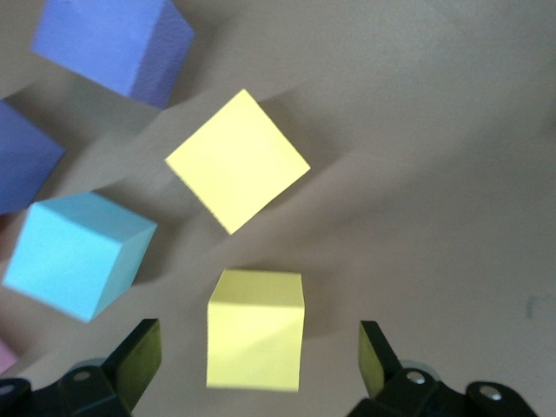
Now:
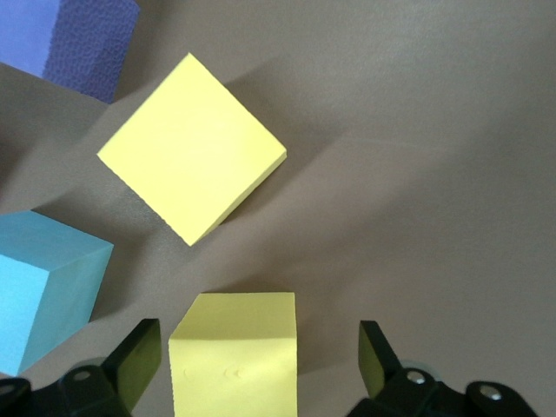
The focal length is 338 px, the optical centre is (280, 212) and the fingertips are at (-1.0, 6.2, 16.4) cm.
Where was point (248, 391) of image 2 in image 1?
[264, 348]
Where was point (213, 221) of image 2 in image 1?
[251, 217]
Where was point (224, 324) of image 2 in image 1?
[248, 294]
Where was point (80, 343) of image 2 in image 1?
[125, 303]
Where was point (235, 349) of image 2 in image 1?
[256, 313]
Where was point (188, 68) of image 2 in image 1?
[241, 99]
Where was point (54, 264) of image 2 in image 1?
[123, 239]
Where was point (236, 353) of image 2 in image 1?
[258, 316]
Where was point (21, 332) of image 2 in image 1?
[93, 289]
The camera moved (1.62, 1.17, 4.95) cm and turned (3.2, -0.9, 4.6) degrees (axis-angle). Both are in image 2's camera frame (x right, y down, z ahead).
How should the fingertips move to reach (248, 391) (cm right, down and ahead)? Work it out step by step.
Same point in image 1: (264, 348)
Lens distortion: small
Corrected for the turn = (264, 348) rotated by (-3.2, 0.9, -4.6) degrees = (281, 371)
Shift in x = 281 − 248 = 33 px
Pixels from centre = 281 − 280 = 1 px
Depth = (focal length × move right − pixels from centre × move ahead) / shift = (338 × 1.62 − 1 × 4.95) / 33 = (547.56 − 4.95) / 33 = 542.61 / 33 = 16.4 cm
Right of the camera = (x − centre x) × depth / focal length = (248 − 280) × 16.4 / 338 = -1.6 cm
Down from the camera = (y − centre y) × depth / focal length = (391 − 212) × 16.4 / 338 = 8.7 cm
From the fingertips = (right, down, depth) − fingertips = (-1.6, 8.7, 16.4) − (-1.0, 6.2, 16.4) = (-0.6, 2.5, 0.0) cm
Would the fingertips close on that exact spot? no
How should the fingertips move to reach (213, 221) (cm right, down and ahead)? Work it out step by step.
Same point in image 1: (251, 217)
Lens distortion: small
Corrected for the turn = (251, 217) rotated by (-3.2, 0.9, -4.6) degrees = (258, 238)
Shift in x = 258 − 213 = 45 px
Pixels from centre = 258 − 280 = -22 px
Depth = (focal length × move right − pixels from centre × move ahead) / shift = (338 × 1.62 − (-22) × 4.95) / 45 = (547.56 − (-108.9)) / 45 = 656.46 / 45 = 14.6 cm
Right of the camera = (x − centre x) × depth / focal length = (213 − 280) × 14.6 / 338 = -2.9 cm
Down from the camera = (y − centre y) × depth / focal length = (221 − 212) × 14.6 / 338 = 0.4 cm
From the fingertips = (right, down, depth) − fingertips = (-2.9, 0.4, 14.6) − (-1.0, 6.2, 16.4) = (-1.9, -5.8, -1.8) cm
Would the fingertips close on that exact spot? no
